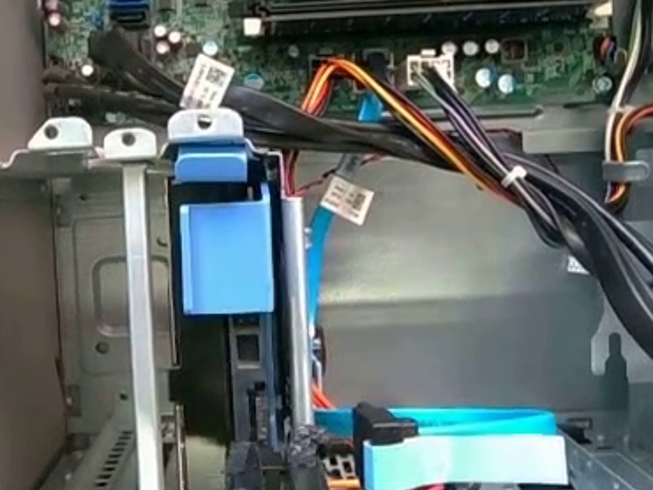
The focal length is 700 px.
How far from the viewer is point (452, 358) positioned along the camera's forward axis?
33.6cm

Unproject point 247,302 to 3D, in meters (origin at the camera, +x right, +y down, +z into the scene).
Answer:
(-0.019, 0.013, 0.165)

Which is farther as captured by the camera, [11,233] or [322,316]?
[322,316]

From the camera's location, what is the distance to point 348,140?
0.244 m

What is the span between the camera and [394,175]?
32.6 centimetres

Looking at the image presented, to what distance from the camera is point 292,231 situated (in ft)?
0.578

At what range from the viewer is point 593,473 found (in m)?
0.291

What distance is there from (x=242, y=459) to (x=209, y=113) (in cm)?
8.2

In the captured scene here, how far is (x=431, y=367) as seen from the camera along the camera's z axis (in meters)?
0.335

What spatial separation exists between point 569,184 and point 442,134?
0.159 feet

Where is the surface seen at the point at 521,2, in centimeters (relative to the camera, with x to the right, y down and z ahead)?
(8.1, -10.2, 30.0)

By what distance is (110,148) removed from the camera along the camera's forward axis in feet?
0.520

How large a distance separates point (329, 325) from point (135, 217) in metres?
0.177

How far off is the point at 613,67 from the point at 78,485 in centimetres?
27.2

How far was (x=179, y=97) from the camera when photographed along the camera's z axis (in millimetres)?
233

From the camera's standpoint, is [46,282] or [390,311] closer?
[46,282]

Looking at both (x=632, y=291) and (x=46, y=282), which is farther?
(x=46, y=282)

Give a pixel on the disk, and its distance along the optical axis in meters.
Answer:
(228, 256), 0.164 meters
